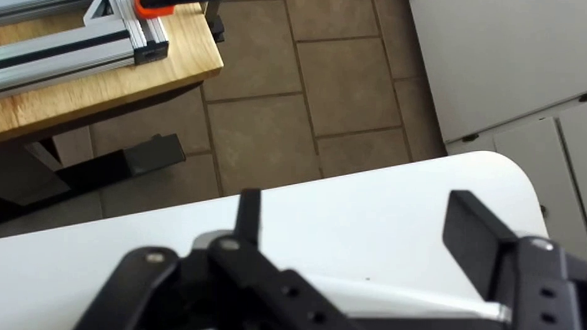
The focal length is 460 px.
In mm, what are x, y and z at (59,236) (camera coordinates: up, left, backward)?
(-72, 236, -448)

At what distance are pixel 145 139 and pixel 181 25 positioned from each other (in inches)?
30.52

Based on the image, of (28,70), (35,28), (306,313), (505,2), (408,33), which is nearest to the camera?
(306,313)

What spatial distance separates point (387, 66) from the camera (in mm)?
1554

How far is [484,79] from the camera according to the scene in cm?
129.2

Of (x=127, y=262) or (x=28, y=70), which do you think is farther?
(x=28, y=70)

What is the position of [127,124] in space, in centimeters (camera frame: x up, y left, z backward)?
(11.3, 46.3, -124.8)

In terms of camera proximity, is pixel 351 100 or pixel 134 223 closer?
pixel 134 223

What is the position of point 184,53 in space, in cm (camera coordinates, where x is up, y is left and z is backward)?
(13.2, 12.9, -53.7)

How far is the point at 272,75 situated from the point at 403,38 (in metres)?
0.504

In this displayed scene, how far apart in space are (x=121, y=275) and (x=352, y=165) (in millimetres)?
1357

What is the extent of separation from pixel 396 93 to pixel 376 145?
200 millimetres

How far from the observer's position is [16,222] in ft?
3.575

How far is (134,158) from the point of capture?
3.652ft

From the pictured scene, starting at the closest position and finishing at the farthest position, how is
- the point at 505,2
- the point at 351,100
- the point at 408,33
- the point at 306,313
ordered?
the point at 306,313, the point at 505,2, the point at 351,100, the point at 408,33

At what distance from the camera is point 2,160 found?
23.10 inches

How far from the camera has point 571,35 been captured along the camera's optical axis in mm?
1025

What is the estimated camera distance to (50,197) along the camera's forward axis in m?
1.064

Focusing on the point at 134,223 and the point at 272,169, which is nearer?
the point at 134,223

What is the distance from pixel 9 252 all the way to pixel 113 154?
0.689 meters

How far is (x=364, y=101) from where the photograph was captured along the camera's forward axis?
4.928 feet

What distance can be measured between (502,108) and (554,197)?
0.873ft

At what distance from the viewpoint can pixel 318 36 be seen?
149.5 centimetres
